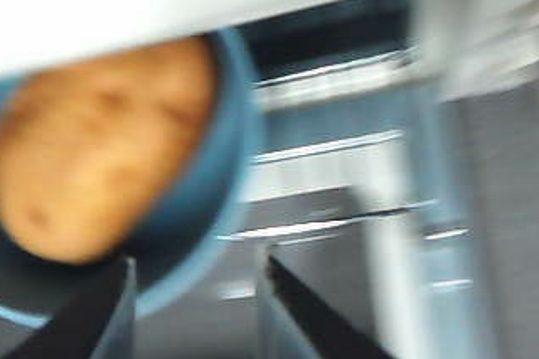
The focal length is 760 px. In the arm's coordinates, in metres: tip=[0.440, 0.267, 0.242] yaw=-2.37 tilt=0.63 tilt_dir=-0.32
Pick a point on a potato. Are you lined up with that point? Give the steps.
Potato: at (98, 147)
Going straight down, the gripper lands at: (356, 274)
Error right in the picture ≈ -0.062 m
Error up in the picture ≈ 0.039 m
Picture right, in the arm's axes = (cos(yaw), sin(yaw)) = (cos(-2.37), sin(-2.37)) = (-0.717, -0.697)
Picture up, in the arm's axes = (-sin(yaw), cos(yaw)) = (0.697, -0.717)
Move = error right × picture right + error up × picture up = -0.062 × (-0.717, -0.697) + 0.039 × (0.697, -0.717) = (0.072, 0.015) m
Goal = tip + move = (0.440, 0.267) + (0.072, 0.015) = (0.512, 0.282) m
Distance to move = √(0.072² + 0.015²) = 0.074 m
Lined up (within 0.02 m)? 0.074 ≥ 0.02, so no
